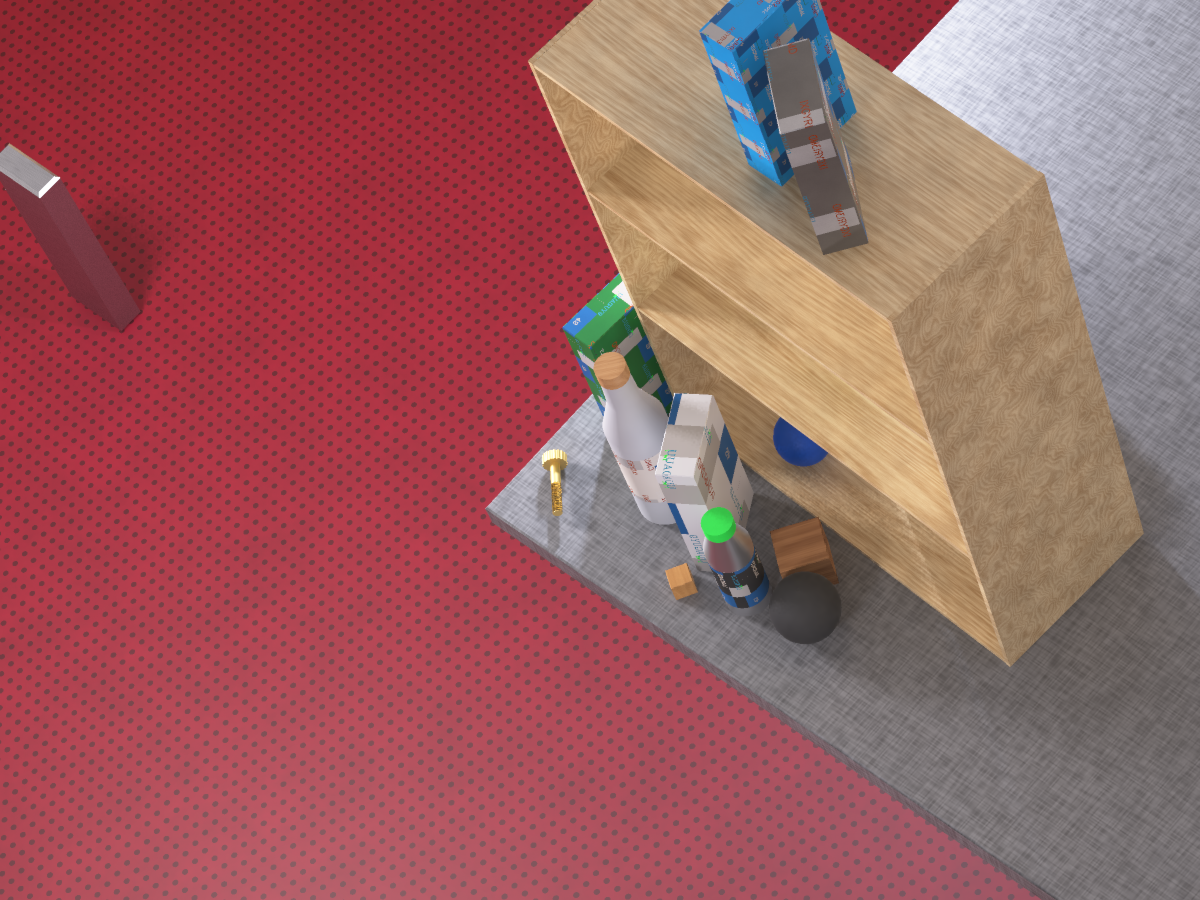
Query: Determine whether the ball at pixel (805, 607) is narrower than 0.31 feet. True or false?
Result: True.
Query: From the camera, how far is the ball at pixel (805, 607)? Roughly is fine.
Result: The distance between the lens and the ball at pixel (805, 607) is 13 feet.
Query: Distance of the bolt at pixel (555, 465) relative to the ball at pixel (805, 607)? Roughly is fine.
Result: As the crow flies, the ball at pixel (805, 607) to the bolt at pixel (555, 465) is 1 foot.
